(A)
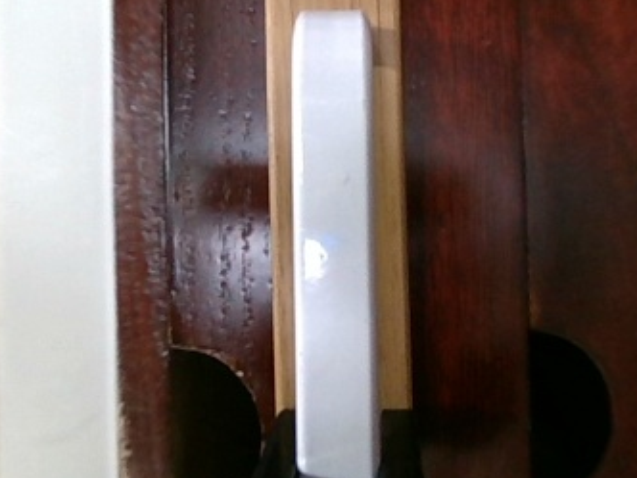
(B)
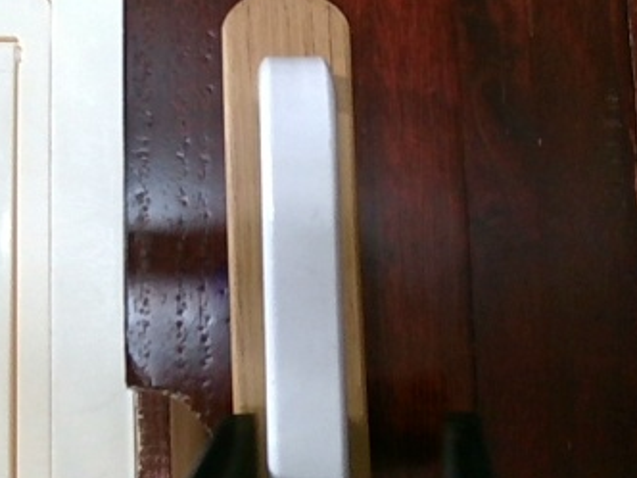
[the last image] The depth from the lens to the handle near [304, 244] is 5.7in.
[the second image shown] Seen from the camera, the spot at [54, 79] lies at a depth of 11.0in.
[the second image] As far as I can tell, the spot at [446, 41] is 7.1in from the camera.
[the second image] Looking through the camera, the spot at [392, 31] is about 7.1in away.
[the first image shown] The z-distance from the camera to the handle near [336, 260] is 5.6in.
